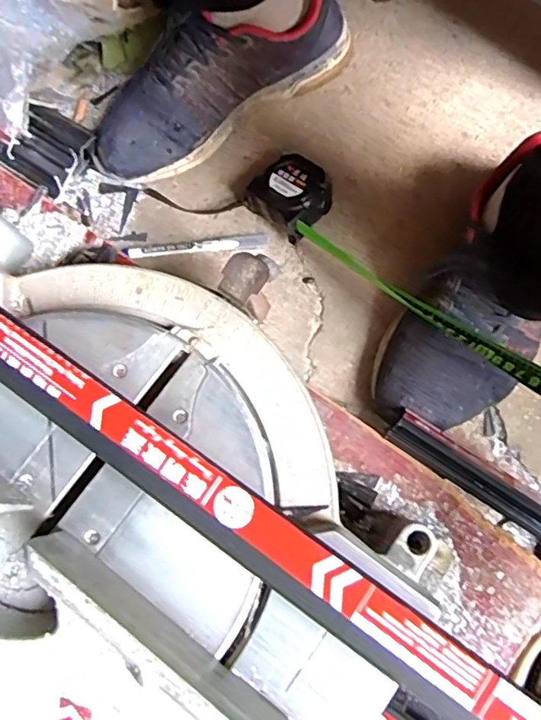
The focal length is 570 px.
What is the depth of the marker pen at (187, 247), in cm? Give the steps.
Edge pixels: (123, 253), (267, 241)
True span across the line of sight ≈ 14.0 cm
Apparent span = sqrt((267 - 123)^2 + (253 - 241)^2) = 144 px
Distance = focal length * true span / apparent span = 570 * 14.0 / 144 = 55.4 cm
